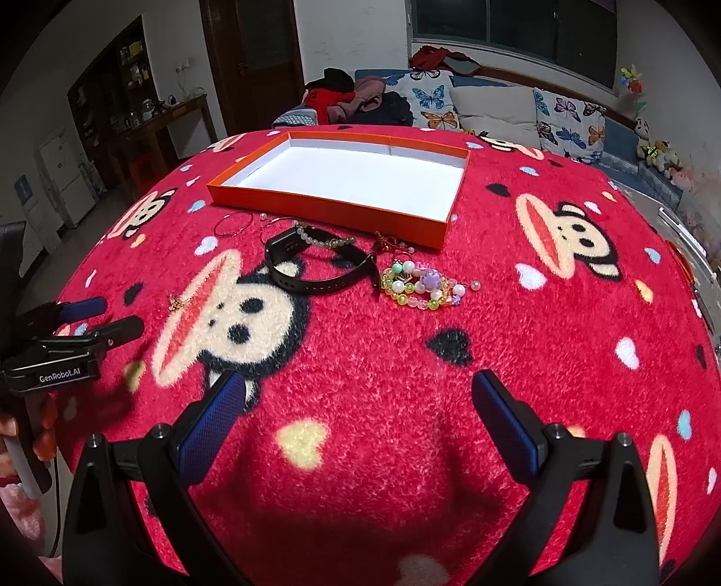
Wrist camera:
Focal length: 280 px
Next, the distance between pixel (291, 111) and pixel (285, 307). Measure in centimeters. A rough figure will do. Approximately 148 centimeters.
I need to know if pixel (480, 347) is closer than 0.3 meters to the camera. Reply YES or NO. YES
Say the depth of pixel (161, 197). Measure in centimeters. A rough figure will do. 39 centimeters or so.
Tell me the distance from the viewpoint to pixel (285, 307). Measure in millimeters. The camera is 204 millimeters from pixel (285, 307).
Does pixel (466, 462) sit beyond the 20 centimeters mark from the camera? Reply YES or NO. NO
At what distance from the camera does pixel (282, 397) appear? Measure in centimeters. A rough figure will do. Approximately 16 centimeters.
